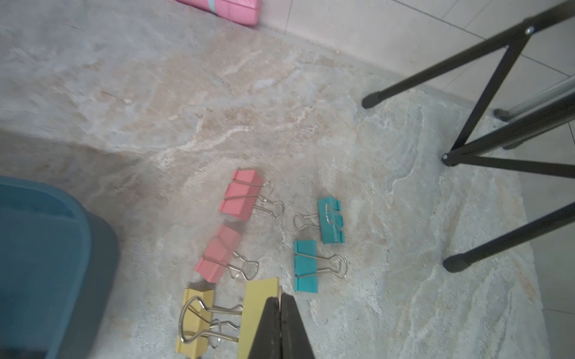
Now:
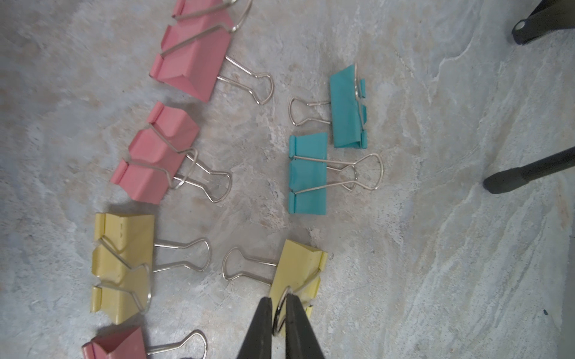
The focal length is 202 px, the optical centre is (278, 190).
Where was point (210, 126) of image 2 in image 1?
[247, 234]
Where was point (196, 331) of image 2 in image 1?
out of view
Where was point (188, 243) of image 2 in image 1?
[231, 309]
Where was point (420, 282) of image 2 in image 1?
[400, 347]
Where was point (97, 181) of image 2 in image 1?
[185, 269]
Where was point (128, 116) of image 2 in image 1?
[205, 231]
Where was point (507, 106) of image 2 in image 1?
[451, 205]
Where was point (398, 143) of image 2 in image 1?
[368, 237]
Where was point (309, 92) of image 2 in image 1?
[306, 209]
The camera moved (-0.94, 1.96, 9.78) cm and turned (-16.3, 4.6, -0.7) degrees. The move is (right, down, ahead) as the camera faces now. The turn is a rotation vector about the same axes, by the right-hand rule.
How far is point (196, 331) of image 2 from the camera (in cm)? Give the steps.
In image 1: out of view, so can't triangulate
Depth by eye ≈ 12.9 cm
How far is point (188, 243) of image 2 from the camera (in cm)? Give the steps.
In image 1: (231, 309)
Lens distortion: small, but non-square pixels can throw off triangulation
Depth by eye ≈ 12.8 cm
